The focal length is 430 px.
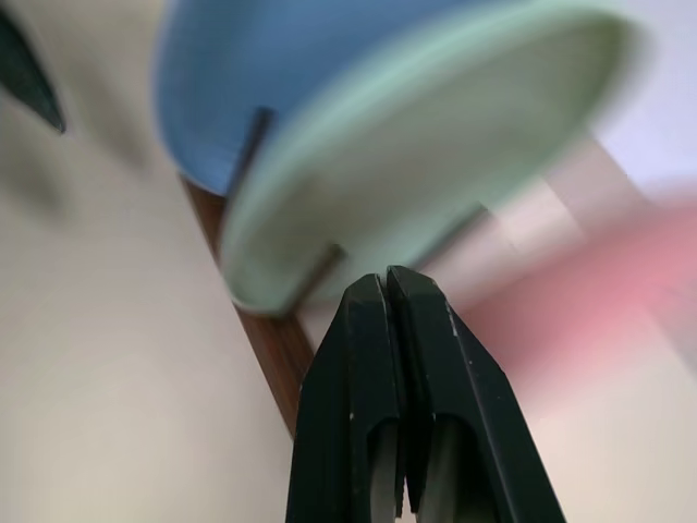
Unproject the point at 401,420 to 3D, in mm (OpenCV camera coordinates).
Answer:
(8, 22, 59)

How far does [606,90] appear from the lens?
0.160 m

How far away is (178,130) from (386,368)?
0.555ft

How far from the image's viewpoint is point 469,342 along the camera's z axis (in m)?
0.070

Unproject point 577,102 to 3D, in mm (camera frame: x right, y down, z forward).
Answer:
(90, -61, 164)

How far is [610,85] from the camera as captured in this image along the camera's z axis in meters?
0.158

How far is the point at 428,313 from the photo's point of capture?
7.1 cm

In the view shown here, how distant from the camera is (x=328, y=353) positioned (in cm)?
6.9

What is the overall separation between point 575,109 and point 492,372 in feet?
0.479

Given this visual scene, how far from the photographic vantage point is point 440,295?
7.6 cm

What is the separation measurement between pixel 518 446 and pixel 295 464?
3.0 cm

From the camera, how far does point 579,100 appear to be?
163 mm

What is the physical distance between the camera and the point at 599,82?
6.07 inches

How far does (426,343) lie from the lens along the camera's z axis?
2.59 inches

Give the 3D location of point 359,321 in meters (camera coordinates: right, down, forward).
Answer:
(0.003, 0.010, 0.071)
